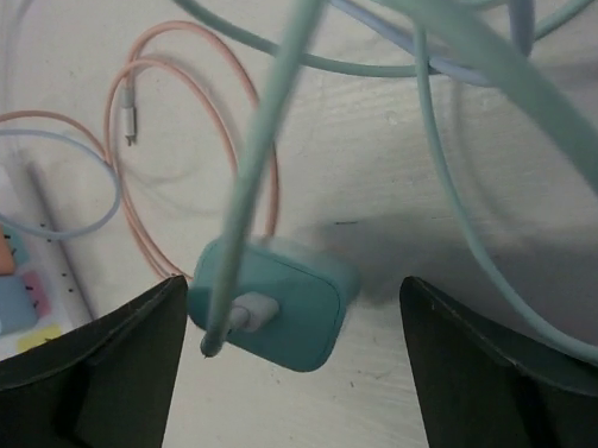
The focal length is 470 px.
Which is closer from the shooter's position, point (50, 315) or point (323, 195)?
point (323, 195)

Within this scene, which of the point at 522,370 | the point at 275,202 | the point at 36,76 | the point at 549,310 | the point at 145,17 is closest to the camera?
the point at 522,370

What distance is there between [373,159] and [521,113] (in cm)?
4.6

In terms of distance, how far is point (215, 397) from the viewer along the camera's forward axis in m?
0.262

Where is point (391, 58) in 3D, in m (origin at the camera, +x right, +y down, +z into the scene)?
(0.027, -0.048, 0.136)

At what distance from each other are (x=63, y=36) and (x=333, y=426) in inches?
10.12

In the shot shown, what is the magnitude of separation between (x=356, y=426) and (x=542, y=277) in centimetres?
10.3

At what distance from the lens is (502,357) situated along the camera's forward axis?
0.082m

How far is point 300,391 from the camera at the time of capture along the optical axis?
0.208 meters

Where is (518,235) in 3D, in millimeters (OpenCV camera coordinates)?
(59, 3, 124)

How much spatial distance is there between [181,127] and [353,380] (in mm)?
134

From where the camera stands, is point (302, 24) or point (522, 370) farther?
point (302, 24)

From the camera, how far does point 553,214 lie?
117mm

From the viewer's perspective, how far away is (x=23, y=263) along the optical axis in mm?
336

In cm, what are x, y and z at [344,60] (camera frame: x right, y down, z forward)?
(1.4, -5.1, 14.7)

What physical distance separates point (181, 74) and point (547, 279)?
0.161 meters

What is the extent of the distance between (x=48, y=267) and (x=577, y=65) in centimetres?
34.4

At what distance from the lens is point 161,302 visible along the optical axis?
121mm

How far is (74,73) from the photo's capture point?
273 millimetres

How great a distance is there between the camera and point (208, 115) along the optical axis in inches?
7.85

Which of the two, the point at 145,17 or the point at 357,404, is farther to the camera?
the point at 145,17

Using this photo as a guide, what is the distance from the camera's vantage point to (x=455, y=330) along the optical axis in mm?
98

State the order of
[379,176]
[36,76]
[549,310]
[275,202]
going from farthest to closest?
[36,76], [275,202], [379,176], [549,310]
